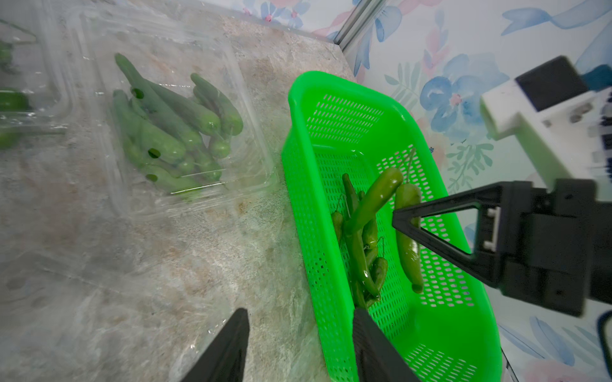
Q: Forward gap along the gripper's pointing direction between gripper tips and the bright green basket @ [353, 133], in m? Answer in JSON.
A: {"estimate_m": 0.310}
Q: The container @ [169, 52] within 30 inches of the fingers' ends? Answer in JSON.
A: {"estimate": true}
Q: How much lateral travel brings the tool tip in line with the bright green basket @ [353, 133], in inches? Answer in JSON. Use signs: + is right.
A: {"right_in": 3.6}
